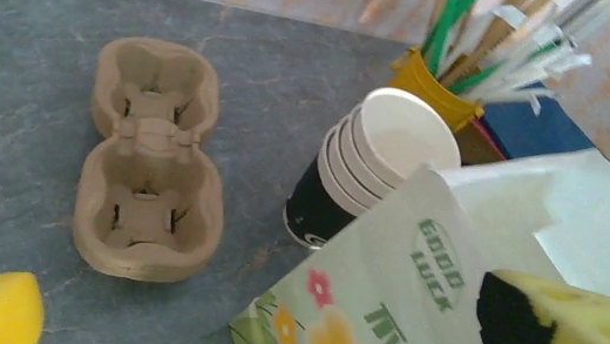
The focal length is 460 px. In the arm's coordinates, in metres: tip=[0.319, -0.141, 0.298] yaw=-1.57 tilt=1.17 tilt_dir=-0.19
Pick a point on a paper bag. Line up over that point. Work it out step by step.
Paper bag: at (395, 312)
Spot straight below the gripper: below the picture
Error right in the picture: about 0.106 m
Error up in the picture: about 0.033 m
Picture right, in the arm's axes = (cos(yaw), sin(yaw)) = (cos(-1.57), sin(-1.57)) = (0.001, -1.000)
Picture up, in the arm's axes = (-sin(yaw), cos(yaw)) = (1.000, 0.001)
Move = error right * picture right + error up * picture up = 0.106 * (0.001, -1.000) + 0.033 * (1.000, 0.001) = (0.033, -0.106) m
Goal = tip + move = (0.319, -0.141) + (0.033, -0.106) = (0.352, -0.247) m
Distance to move = sqrt(0.033^2 + (-0.106)^2) = 0.111 m
Lined up before moving (within 0.02 m)? 0.111 >= 0.02, so no
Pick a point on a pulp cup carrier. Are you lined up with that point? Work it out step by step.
Pulp cup carrier: at (148, 159)
Spot straight below the gripper: below the picture
Error right in the picture: about 0.005 m
Error up in the picture: about 0.176 m
Picture right, in the arm's axes = (cos(yaw), sin(yaw)) = (cos(-1.57), sin(-1.57)) = (0.001, -1.000)
Picture up, in the arm's axes = (-sin(yaw), cos(yaw)) = (1.000, 0.001)
Move = error right * picture right + error up * picture up = 0.005 * (0.001, -1.000) + 0.176 * (1.000, 0.001) = (0.176, -0.005) m
Goal = tip + move = (0.319, -0.141) + (0.176, -0.005) = (0.495, -0.146) m
Distance to move = sqrt(0.176^2 + (-0.005)^2) = 0.176 m
Lined up (within 0.02 m)? 0.176 >= 0.02, so no
